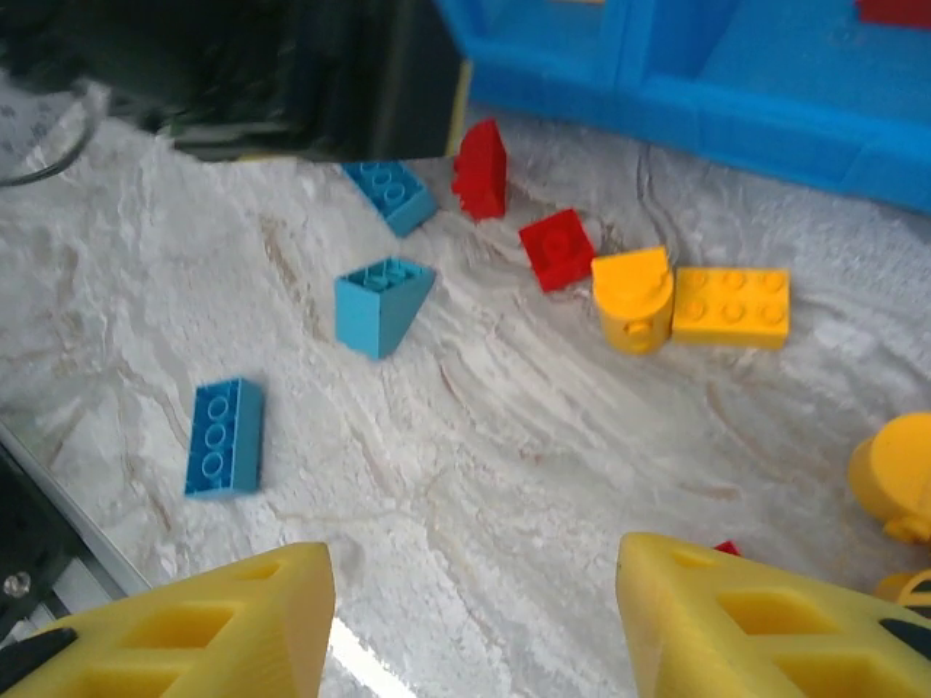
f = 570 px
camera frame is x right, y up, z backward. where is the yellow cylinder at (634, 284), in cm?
(7.1, 2.8, -24.1)
